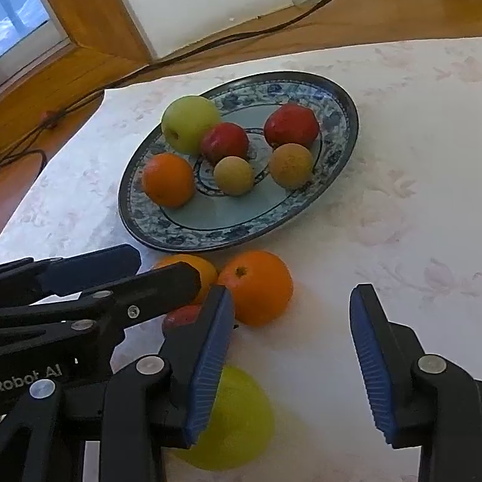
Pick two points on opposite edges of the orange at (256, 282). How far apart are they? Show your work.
True span ≈ 3.4 cm
Edges: (241, 253), (275, 318)
Apparent span = √((275 − 241)² + (318 − 253)²) = 73 px
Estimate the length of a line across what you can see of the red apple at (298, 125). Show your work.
True span ≈ 3.4 cm
Edges: (264, 126), (318, 125)
Apparent span = √((318 − 264)² + (126 − 125)²) = 54 px
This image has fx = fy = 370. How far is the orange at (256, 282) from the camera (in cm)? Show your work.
Depth = focal length × true span ÷ apparent span = 370 × 3.4 ÷ 73 = 17.2 cm
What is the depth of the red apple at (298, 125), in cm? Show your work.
Depth = focal length × true span ÷ apparent span = 370 × 3.4 ÷ 54 = 23.3 cm
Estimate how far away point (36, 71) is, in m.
0.452
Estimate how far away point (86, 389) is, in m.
0.070
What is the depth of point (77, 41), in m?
0.434
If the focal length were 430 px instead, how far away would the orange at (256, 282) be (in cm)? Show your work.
Depth = focal length × true span ÷ apparent span = 430 × 3.4 ÷ 73 = 20.0 cm
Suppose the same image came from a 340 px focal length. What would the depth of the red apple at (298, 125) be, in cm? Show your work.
Depth = focal length × true span ÷ apparent span = 340 × 3.4 ÷ 54 = 21.4 cm
